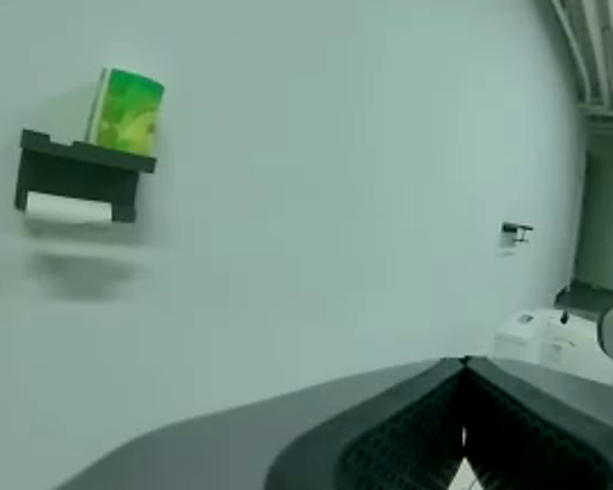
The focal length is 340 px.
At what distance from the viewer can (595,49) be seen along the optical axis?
5.435 ft

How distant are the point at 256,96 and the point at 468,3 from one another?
949mm

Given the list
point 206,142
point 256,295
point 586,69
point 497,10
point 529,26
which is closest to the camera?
point 206,142

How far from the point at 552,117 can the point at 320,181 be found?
216.5 centimetres

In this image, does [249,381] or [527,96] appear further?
[527,96]

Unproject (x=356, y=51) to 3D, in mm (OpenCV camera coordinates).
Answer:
(89, -450, 741)

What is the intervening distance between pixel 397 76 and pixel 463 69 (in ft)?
1.335

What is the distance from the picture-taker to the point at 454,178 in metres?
1.139

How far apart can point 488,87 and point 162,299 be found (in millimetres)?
1336

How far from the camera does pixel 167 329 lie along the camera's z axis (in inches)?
24.79

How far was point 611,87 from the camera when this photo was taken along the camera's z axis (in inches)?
84.59

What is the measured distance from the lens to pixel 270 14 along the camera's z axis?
598 mm

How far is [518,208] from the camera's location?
165.4 centimetres

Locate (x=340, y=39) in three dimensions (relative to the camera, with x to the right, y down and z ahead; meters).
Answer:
(0.046, -0.452, 0.706)

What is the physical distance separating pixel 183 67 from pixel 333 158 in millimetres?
365

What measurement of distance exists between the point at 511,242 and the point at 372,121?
1282 mm

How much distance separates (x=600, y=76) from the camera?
1.991 metres

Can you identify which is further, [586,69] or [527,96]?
[586,69]

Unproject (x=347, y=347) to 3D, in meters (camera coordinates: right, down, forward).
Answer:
(0.096, 0.269, 0.924)

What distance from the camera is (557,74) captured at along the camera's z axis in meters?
1.854

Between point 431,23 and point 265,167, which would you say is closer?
point 265,167

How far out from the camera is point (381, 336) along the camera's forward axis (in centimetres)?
101.4

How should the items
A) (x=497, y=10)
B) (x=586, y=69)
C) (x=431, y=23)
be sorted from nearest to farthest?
1. (x=431, y=23)
2. (x=497, y=10)
3. (x=586, y=69)
